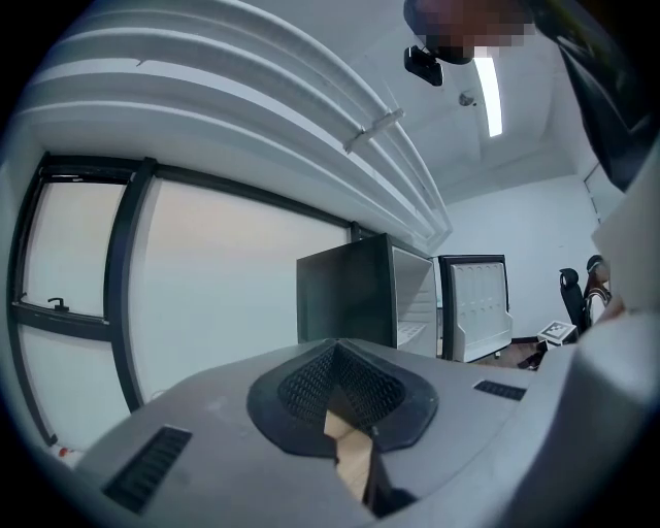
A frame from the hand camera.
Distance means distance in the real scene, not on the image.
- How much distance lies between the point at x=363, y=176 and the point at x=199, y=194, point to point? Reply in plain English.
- Straight-line distance, the point at x=363, y=176 to the point at x=199, y=194: 118.5 cm.
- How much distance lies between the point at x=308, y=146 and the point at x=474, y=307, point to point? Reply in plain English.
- Straight-line distance, the point at x=308, y=146 to the point at x=474, y=307: 125.0 cm.
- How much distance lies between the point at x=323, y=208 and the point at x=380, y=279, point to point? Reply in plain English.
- Straight-line distance, the point at x=323, y=208 to the point at x=380, y=279: 110.6 cm.
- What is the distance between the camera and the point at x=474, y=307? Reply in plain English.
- Relative to the camera, the point at x=474, y=307 sits at a depth of 49.2 cm.
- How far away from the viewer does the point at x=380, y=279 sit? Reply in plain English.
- From the lens, the point at x=380, y=279 is about 29.1 cm away.
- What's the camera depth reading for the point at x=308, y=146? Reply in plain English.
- From the viewpoint of this photo, the point at x=308, y=146 is 86.9 cm away.
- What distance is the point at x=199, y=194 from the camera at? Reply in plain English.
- The point at x=199, y=194 has a depth from the camera of 69.9 cm.
